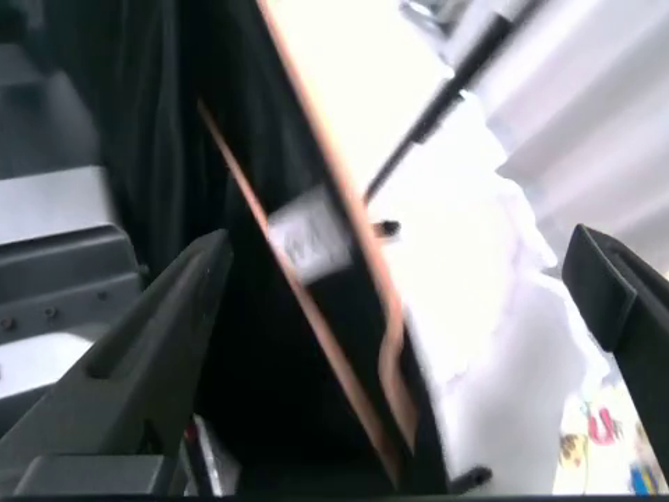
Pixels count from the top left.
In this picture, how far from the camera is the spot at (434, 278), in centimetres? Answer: Approximately 135.9 cm
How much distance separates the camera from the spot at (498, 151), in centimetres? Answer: Approximately 165.5 cm
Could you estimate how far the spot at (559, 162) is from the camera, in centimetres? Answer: Approximately 146.8 cm
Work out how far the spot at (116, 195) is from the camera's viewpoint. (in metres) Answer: Approximately 0.348 m
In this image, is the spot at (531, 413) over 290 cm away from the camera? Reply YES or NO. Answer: NO
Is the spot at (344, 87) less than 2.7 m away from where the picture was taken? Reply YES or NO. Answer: YES
